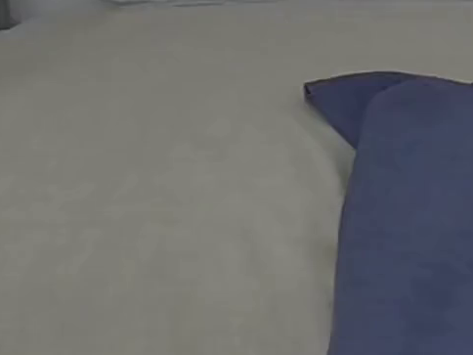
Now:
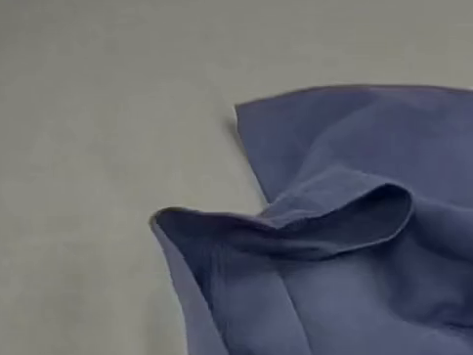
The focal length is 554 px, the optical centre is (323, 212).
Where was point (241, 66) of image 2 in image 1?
[289, 84]
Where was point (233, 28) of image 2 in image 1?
[277, 60]
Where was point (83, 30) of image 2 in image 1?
[144, 54]
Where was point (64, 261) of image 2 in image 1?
[161, 191]
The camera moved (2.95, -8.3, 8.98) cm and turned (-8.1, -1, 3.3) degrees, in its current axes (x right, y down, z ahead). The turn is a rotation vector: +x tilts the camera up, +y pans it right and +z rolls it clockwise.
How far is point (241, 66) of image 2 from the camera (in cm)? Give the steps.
In image 1: (289, 84)
Lens distortion: small
Without the rotation = (289, 84) rotated by (8.1, 1, -3.3) degrees = (287, 0)
Parallax in y = 0 - 66 = -66 px
Pixels from centre = 0 - 212 = -212 px
Depth = (focal length * move down - pixels from centre * move ahead) / parallax = (554 * (-8.3) - (-212) * 8.98) / (-66) = (-4598.2 - (-1903.76)) / (-66) = -2694.44 / (-66) = 40.8 cm
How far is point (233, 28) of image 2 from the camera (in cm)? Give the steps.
In image 1: (277, 60)
Lens distortion: too large to triangulate
Estimated depth ≈ 48.8 cm
